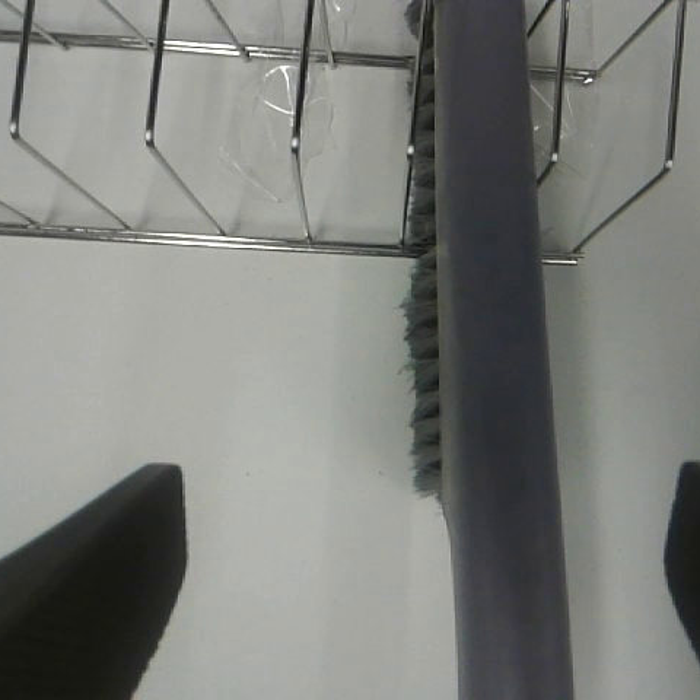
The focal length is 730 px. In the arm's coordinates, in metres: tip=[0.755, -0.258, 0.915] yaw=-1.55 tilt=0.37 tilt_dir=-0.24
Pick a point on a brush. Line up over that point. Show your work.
Brush: at (493, 366)
Spot straight below the gripper: (371, 395)
Offset right in the picture ≈ 0.027 m
Offset up in the picture ≈ 0.020 m
Picture right, in the arm's axes = (cos(yaw), sin(yaw)) = (cos(-1.55), sin(-1.55)) = (0.021, -1.000)
Picture up, in the arm's axes = (-sin(yaw), cos(yaw)) = (1.000, 0.021)
Move = offset right × picture right + offset up × picture up = 0.027 × (0.021, -1.000) + 0.020 × (1.000, 0.021) = (0.021, -0.027) m
Target = tip + move = (0.755, -0.258) + (0.021, -0.027) = (0.776, -0.285) m
Distance to move = √(0.021² + (-0.027)²) = 0.034 m
Lined up to begin with (within 0.02 m)? 0.034 ≥ 0.02, so no
